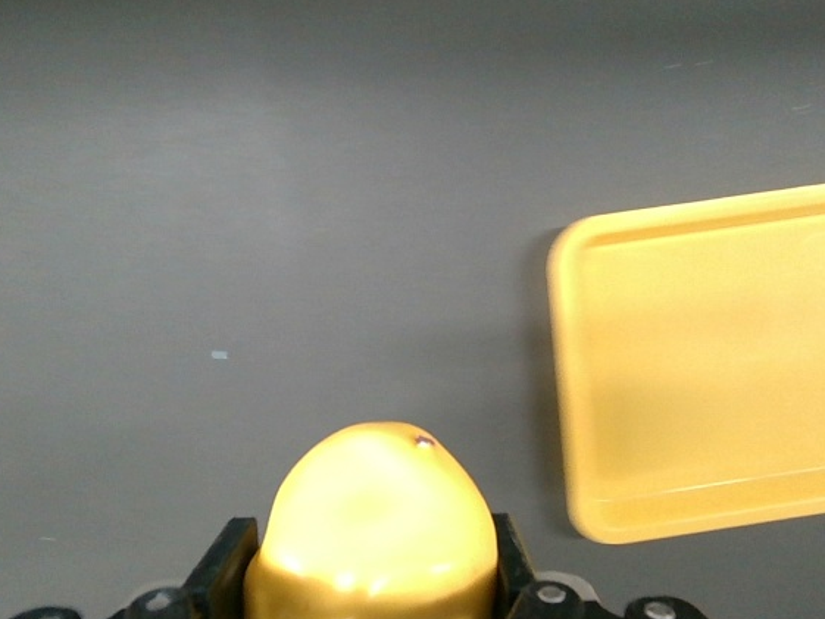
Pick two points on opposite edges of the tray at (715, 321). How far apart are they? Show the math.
Actual size ≈ 25.7 cm
Opposite edges: (706, 201), (738, 525)
Size in pixels = √((738 - 706)² + (525 - 201)²) = 326 px
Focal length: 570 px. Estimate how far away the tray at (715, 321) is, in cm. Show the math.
Distance from the camera = focal length × actual size / size in pixels = 570 × 25.7 / 326 = 44.9 cm
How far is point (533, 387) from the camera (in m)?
0.459
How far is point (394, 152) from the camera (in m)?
0.421
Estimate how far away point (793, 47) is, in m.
0.416
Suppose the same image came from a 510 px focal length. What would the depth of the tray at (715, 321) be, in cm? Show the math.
Distance from the camera = focal length × actual size / size in pixels = 510 × 25.7 / 326 = 40.2 cm
